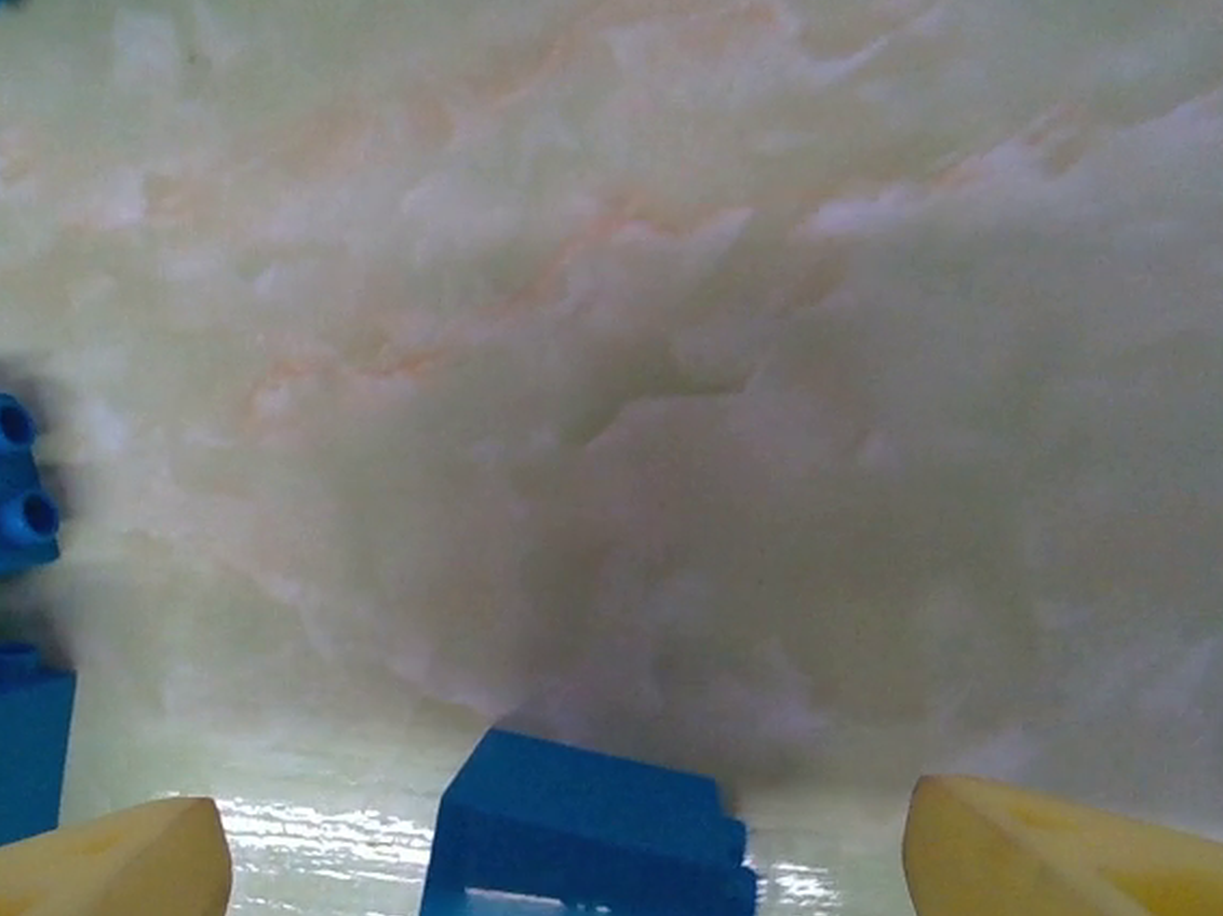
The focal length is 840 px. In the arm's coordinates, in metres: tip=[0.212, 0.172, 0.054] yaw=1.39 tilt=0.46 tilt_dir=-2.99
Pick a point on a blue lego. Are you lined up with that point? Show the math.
Blue lego: pixel (573, 865)
Going straight down, the gripper lands at: (606, 720)
Gap right in the image ≈ -0.001 m
Gap up in the image ≈ -0.010 m
Image right, in the arm's axes = (cos(yaw), sin(yaw)) = (cos(1.39), sin(1.39)) = (0.180, 0.984)
Image up, in the arm's axes = (-sin(yaw), cos(yaw)) = (-0.984, 0.180)
Move = gap right × image right + gap up × image up = -0.001 × (0.180, 0.984) + (-0.010) × (-0.984, 0.180) = (0.010, -0.003) m
Target = tip + move = (0.212, 0.172) + (0.010, -0.003) = (0.222, 0.169) m
Length of the move = √(0.010² + (-0.003)²) = 0.010 m
Lined up (within 0.02 m)? 0.010 < 0.02, so yes
